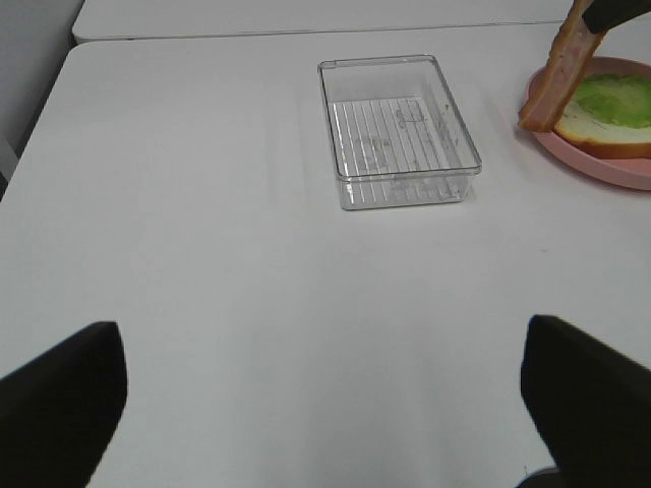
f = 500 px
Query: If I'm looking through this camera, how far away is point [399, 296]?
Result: Depth: 41.4 cm.
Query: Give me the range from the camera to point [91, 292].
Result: Approximately 41.9 cm.
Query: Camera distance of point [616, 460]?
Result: Around 8.8 cm.
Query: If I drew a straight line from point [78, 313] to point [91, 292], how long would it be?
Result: My estimate is 2.0 cm.
